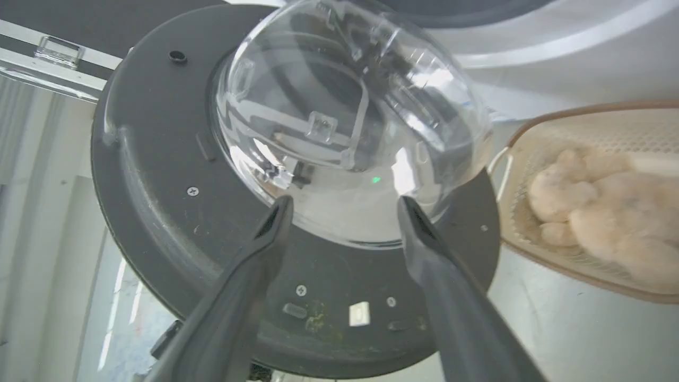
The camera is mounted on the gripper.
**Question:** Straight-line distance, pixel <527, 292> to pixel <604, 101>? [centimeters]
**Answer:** 37.5 centimeters

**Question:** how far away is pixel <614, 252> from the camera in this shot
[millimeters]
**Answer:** 339 millimeters

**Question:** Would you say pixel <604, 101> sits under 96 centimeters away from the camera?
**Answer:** yep

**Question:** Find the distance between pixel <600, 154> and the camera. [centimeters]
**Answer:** 42.4 centimeters

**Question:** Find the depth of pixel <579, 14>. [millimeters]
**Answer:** 284 millimeters

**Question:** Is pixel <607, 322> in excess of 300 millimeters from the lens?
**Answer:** yep

